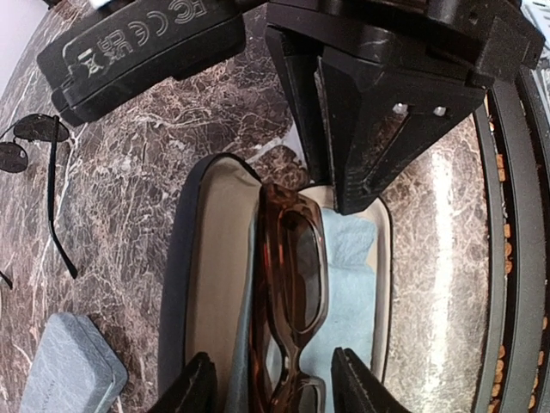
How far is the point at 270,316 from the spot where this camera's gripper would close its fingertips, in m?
0.019

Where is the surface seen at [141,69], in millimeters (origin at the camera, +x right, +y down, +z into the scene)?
(-28, -30, 55)

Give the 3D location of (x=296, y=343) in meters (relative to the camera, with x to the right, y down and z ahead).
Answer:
(0.012, 0.058, 0.116)

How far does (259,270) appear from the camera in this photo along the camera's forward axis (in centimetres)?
10.9

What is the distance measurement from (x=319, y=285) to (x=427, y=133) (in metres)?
0.083

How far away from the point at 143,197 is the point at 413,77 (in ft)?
0.610

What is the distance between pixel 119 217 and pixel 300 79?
16.5 centimetres

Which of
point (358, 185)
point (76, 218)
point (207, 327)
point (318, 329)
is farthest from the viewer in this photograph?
point (76, 218)

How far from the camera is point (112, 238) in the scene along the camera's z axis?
200 millimetres

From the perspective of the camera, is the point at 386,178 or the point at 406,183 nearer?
the point at 386,178

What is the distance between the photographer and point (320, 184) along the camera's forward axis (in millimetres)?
150

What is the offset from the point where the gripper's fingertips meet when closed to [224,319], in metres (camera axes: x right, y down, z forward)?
(-0.017, -0.015, 0.005)

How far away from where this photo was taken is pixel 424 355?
12.4 cm

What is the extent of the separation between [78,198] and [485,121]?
12.30 inches

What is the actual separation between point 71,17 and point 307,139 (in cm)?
51.9

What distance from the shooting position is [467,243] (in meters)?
0.130

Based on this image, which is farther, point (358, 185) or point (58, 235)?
point (58, 235)

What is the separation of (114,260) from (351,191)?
6.77 inches

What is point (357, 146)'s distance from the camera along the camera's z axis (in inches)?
3.55

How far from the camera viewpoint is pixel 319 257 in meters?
0.138

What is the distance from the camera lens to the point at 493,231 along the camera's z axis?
126 millimetres

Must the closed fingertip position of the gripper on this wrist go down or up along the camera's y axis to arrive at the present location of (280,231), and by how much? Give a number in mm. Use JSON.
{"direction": "up", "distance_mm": 44}

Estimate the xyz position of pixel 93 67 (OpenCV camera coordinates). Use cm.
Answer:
(-3.8, -3.1, 5.2)

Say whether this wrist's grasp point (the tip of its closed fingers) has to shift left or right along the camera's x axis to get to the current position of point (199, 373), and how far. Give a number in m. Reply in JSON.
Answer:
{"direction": "left", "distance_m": 0.022}

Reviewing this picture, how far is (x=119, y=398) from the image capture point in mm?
168

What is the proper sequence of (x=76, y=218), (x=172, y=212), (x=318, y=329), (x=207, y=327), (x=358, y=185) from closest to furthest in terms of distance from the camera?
(x=207, y=327), (x=358, y=185), (x=318, y=329), (x=172, y=212), (x=76, y=218)

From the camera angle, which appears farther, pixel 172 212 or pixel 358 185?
pixel 172 212
